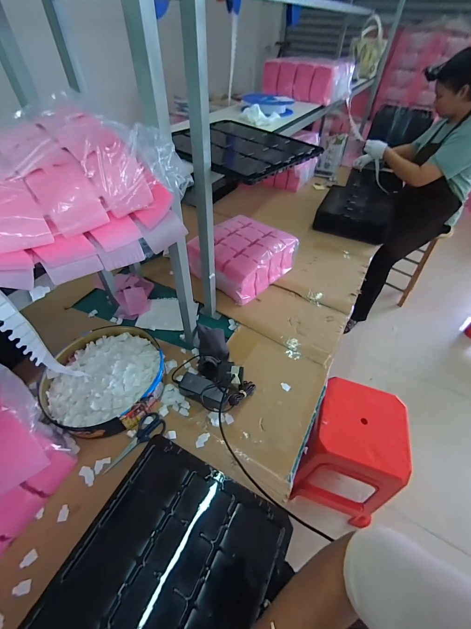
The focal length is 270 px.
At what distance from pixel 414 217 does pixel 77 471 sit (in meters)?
1.842

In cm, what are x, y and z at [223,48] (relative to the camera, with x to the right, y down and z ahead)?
(-5.9, -126.3, 129.3)

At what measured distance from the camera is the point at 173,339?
2.922ft

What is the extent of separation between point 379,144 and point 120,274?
1442 millimetres

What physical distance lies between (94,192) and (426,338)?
7.082 ft

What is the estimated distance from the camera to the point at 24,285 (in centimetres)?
36.0

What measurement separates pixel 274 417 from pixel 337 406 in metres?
0.367

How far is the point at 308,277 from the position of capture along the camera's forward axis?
1072 millimetres

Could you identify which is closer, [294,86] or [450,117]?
[294,86]

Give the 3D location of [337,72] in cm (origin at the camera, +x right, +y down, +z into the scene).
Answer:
(41.0, -97.4, 109.5)

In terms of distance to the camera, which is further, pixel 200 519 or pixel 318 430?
pixel 318 430

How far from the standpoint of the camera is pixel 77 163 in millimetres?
416

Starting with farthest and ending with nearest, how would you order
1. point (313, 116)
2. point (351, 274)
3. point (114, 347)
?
point (313, 116), point (351, 274), point (114, 347)

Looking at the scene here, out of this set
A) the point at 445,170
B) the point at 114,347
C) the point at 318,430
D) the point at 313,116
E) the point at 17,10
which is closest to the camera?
the point at 17,10

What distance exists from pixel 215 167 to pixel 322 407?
829mm

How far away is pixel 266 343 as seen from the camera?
87.1cm

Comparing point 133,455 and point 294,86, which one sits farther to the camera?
point 294,86

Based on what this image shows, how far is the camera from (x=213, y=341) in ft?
2.638

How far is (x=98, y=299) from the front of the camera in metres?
0.983

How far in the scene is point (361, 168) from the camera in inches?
69.77

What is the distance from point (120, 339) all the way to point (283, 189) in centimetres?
130.4

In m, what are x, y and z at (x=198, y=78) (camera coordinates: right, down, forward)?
(-0.066, -0.426, 0.492)

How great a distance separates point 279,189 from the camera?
161.2 centimetres
